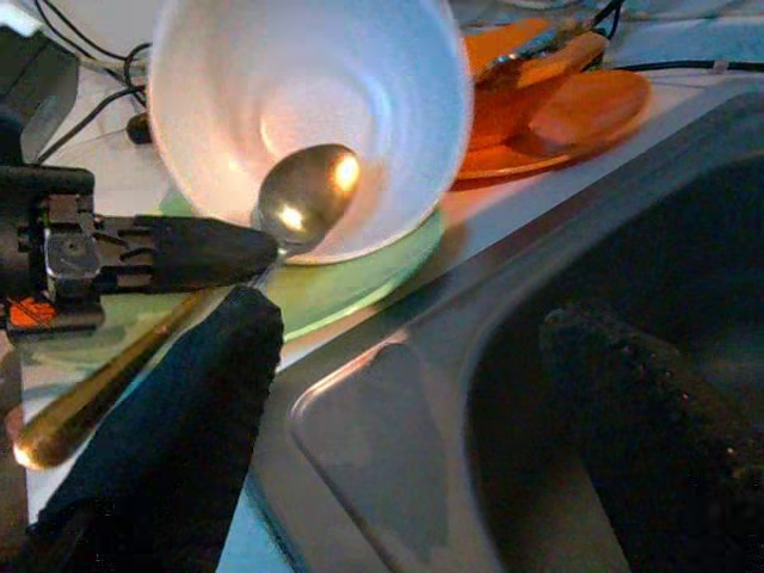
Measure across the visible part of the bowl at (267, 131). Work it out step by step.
True size ≈ 16.5 cm
Endpoints: (153, 131), (469, 131)
Size in the image = 469 - 153 = 316 px
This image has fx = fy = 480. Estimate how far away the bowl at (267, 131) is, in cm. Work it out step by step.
Depth = focal length · true size / size in the image = 480 · 16.5 / 316 = 25.1 cm
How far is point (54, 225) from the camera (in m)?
0.149
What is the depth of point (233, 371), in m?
0.077
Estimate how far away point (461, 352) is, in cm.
19.2
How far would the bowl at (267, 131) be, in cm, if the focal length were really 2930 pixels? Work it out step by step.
Depth = focal length · true size / size in the image = 2930 · 16.5 / 316 = 153.0 cm
